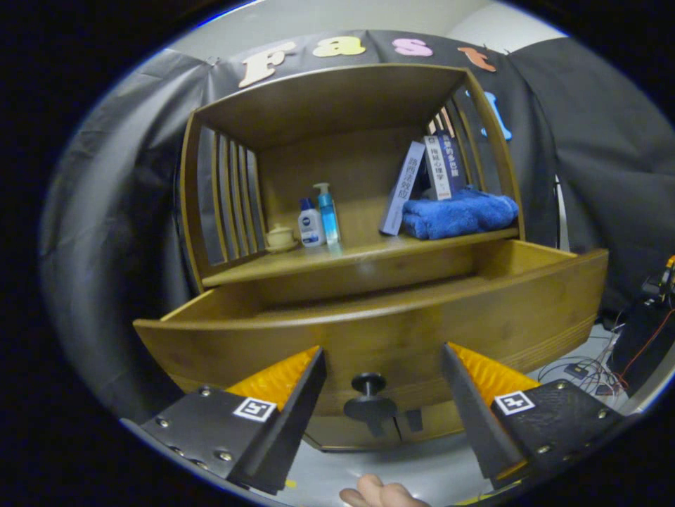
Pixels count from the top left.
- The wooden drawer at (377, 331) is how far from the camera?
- Approx. 13.3 cm.
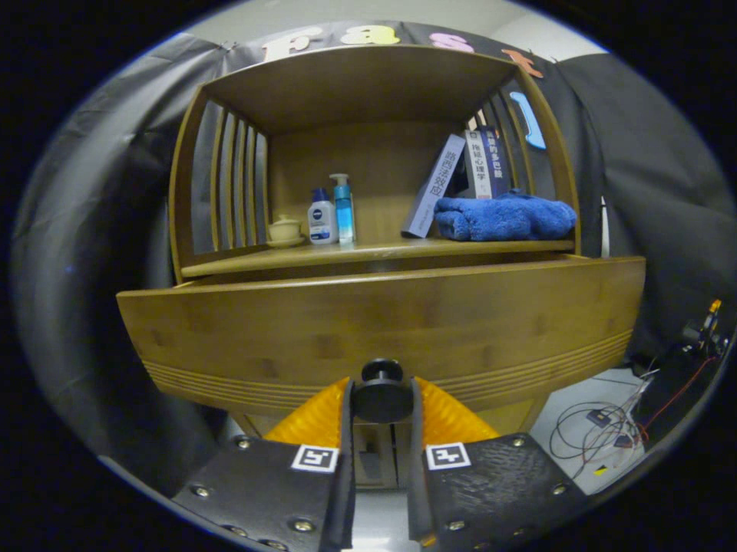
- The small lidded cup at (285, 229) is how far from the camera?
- Approx. 51.0 cm.
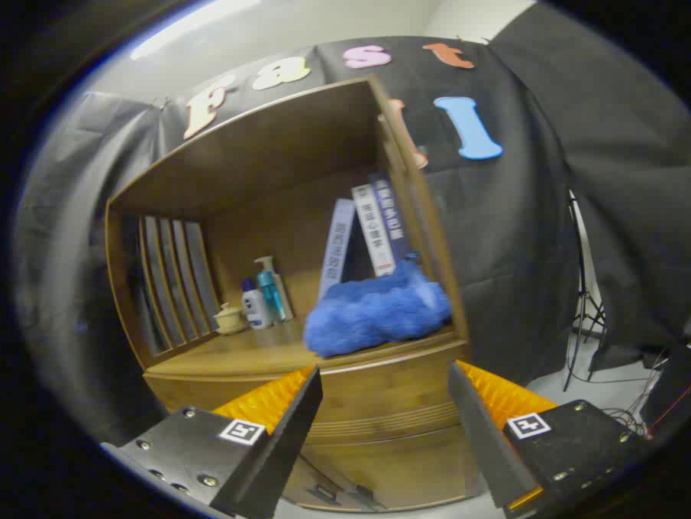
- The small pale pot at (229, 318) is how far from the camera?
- Approx. 54.6 cm.
